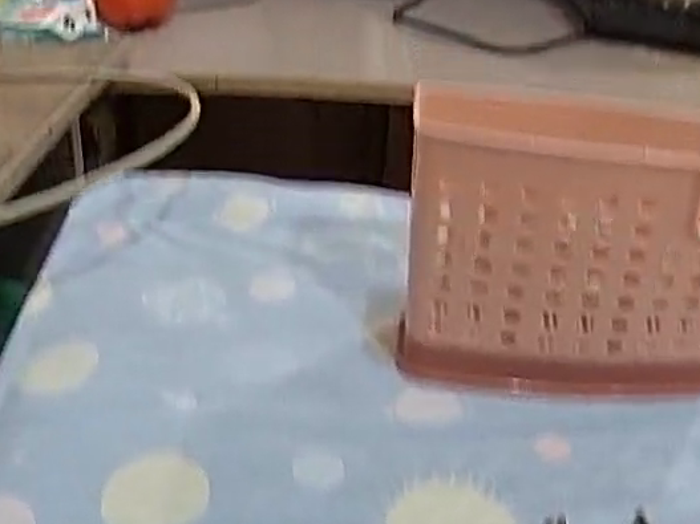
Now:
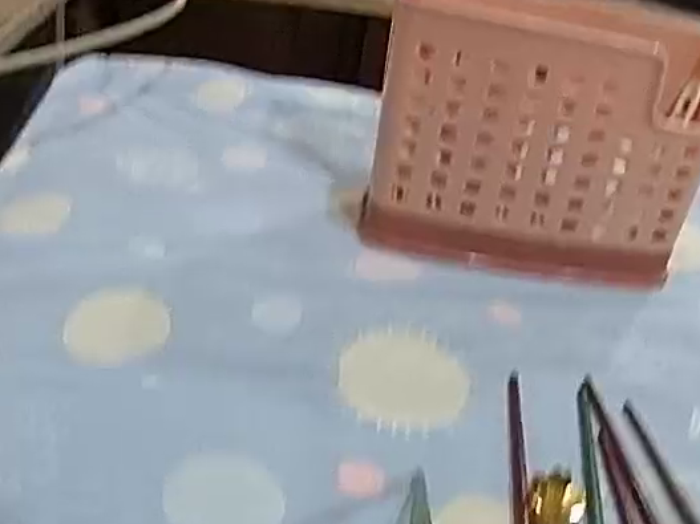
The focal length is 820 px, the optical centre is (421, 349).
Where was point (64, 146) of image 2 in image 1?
[86, 284]
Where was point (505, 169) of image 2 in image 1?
[544, 295]
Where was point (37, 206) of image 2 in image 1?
[64, 357]
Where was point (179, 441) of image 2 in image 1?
out of view
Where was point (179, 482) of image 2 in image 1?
out of view
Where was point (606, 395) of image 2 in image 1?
out of view
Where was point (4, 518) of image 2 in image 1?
out of view
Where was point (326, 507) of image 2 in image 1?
out of view
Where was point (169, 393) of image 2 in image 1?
out of view
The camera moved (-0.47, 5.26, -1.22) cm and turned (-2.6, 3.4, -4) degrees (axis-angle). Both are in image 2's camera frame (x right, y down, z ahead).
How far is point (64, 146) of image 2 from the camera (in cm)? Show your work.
Match in image 1: (86, 284)
Lens distortion: too large to triangulate
Estimated depth ≈ 48.3 cm
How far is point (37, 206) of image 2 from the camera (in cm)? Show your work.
Match in image 1: (64, 357)
Lens distortion: too large to triangulate
Estimated depth ≈ 43.1 cm
